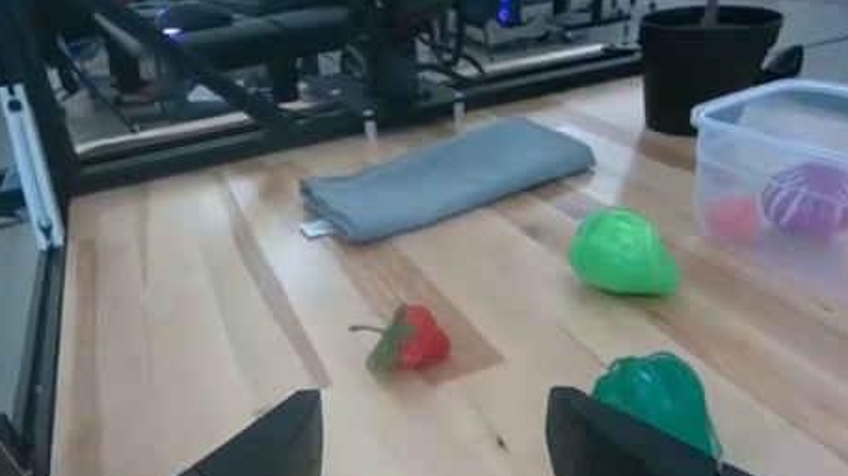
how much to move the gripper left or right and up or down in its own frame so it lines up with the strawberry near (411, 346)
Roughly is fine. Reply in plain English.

The sideways and vertical offset from the gripper's axis to the strawberry near (411, 346) is 1 centimeter to the right and 7 centimeters down.

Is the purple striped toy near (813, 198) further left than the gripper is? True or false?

False.

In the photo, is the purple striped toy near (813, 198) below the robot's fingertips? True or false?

False.

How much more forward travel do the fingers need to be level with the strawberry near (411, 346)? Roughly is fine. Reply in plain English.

Ignoring sideways offset, the strawberry near (411, 346) is ahead of the fingertips along the approach axis by 19 centimeters.

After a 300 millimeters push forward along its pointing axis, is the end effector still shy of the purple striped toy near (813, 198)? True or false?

False.

